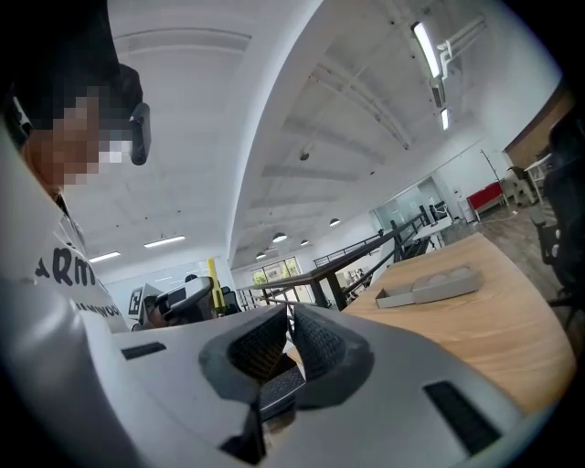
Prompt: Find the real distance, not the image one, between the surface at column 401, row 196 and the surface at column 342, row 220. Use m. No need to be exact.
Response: 2.81 m

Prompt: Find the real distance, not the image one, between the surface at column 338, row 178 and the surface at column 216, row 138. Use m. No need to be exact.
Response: 3.81 m

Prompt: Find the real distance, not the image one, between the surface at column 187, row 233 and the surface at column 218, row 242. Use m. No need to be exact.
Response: 1.09 m

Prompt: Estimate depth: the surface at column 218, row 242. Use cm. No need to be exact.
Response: 463 cm

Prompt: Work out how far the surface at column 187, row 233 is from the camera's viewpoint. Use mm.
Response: 4110 mm

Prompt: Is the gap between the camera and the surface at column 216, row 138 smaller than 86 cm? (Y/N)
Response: N

